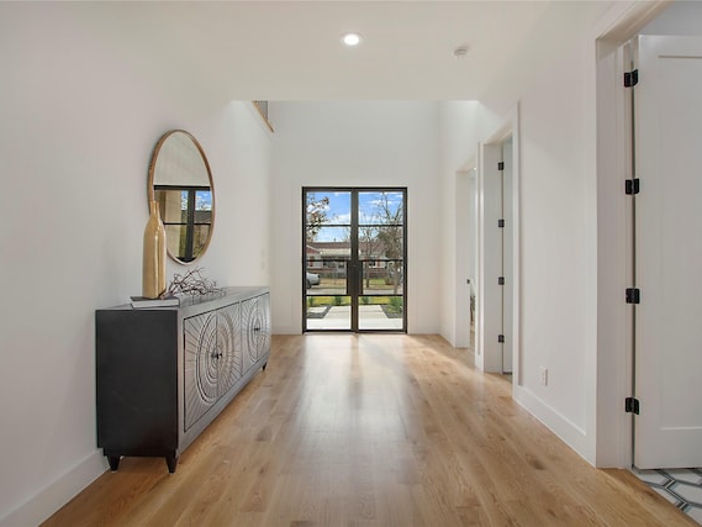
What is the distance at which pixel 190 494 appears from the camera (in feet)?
5.75

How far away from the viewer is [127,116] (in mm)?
2204

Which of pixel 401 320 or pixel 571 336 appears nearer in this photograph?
pixel 571 336

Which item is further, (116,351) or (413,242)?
(413,242)

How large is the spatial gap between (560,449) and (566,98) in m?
2.07

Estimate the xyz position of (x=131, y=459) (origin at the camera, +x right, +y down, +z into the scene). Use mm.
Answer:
(-1209, 1083, 2084)

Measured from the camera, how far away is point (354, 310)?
5804mm

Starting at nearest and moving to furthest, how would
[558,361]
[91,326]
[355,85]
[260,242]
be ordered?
1. [91,326]
2. [558,361]
3. [355,85]
4. [260,242]

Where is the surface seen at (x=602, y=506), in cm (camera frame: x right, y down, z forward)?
(111, 107, 161)

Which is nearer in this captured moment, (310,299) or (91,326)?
(91,326)

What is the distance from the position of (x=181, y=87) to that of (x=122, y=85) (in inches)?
32.3

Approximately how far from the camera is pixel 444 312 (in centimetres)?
545

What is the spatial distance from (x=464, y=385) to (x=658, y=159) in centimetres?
223

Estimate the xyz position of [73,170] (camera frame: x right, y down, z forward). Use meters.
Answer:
(-1.30, -0.43, 1.78)

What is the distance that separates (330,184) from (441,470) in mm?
4521

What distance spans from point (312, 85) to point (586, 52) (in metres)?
2.31

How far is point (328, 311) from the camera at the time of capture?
19.3ft

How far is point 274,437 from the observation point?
7.65ft

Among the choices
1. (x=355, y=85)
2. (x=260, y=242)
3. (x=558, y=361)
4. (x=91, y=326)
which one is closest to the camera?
(x=91, y=326)

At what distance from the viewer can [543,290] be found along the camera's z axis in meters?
2.51

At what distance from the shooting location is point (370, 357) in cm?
430

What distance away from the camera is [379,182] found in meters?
5.73

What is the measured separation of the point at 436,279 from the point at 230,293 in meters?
3.56
